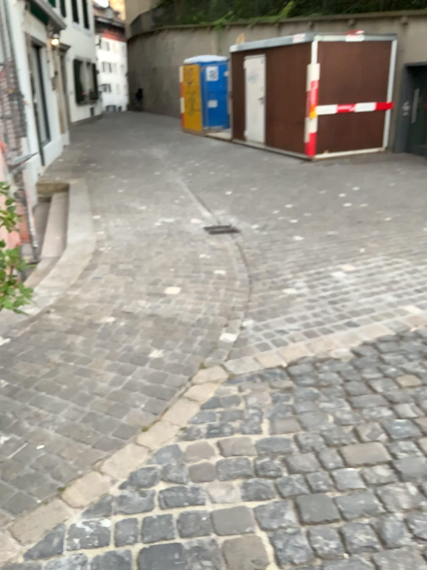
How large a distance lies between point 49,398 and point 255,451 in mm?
1124

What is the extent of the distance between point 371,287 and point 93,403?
97.1 inches

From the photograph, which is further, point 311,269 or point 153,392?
point 311,269

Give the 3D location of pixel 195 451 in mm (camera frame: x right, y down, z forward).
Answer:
(-85, 765, 2180)

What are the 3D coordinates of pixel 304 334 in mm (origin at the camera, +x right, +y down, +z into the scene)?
(612, 343, 3254)

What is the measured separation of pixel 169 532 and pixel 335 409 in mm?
1088

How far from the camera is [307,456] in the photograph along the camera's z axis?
2146 mm

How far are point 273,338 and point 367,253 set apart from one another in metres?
1.95

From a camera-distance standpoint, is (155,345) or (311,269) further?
(311,269)

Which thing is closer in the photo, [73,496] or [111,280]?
[73,496]

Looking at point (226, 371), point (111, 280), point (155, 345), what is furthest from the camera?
point (111, 280)

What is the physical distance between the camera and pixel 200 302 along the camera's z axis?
372cm

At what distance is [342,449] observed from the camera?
2.18 m

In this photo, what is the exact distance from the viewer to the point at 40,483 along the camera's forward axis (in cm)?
199

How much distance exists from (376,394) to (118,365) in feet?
4.83

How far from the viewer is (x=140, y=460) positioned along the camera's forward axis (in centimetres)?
212

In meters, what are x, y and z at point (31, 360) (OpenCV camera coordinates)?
(-1.10, 0.47, 2.89)

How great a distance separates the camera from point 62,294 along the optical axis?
3852mm

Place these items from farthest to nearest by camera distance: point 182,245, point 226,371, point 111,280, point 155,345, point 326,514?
point 182,245 > point 111,280 > point 155,345 > point 226,371 > point 326,514

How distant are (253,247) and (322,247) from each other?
70cm

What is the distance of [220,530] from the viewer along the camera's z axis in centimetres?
178

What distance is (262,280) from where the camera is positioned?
414 cm

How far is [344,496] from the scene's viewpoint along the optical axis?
1.92m
